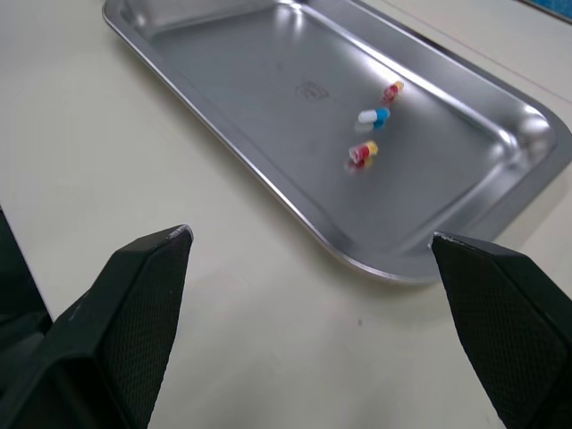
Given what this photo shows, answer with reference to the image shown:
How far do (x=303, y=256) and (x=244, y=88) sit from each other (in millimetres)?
139

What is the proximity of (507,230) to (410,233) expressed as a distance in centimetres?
6.3

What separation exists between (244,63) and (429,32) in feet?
0.678

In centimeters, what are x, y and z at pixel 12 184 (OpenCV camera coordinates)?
(-14.0, -1.8, 17.7)

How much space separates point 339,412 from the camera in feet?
0.428

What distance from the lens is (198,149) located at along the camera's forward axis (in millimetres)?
207

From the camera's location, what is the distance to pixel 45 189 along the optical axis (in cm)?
17.8

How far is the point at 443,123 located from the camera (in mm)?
252

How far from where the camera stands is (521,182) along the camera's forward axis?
18.9 cm

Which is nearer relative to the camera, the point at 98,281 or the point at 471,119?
the point at 98,281

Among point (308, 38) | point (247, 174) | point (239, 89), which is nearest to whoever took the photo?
point (247, 174)

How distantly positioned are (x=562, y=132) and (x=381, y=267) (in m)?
0.175

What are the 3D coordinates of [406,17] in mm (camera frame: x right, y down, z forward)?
(127, -213, 363)

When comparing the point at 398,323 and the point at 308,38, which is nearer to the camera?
the point at 398,323

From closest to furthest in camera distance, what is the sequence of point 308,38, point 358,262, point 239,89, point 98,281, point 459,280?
1. point 98,281
2. point 459,280
3. point 358,262
4. point 239,89
5. point 308,38

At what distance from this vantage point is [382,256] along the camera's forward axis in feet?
0.481

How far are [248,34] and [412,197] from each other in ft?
0.660

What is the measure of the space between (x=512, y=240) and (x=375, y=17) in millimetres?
219

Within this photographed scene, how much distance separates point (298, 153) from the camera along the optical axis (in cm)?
21.2

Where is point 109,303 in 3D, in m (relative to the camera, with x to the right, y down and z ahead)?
(-0.031, 0.015, 0.061)

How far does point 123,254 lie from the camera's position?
0.074 meters

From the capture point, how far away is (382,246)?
177 millimetres

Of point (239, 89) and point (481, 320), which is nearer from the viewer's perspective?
point (481, 320)
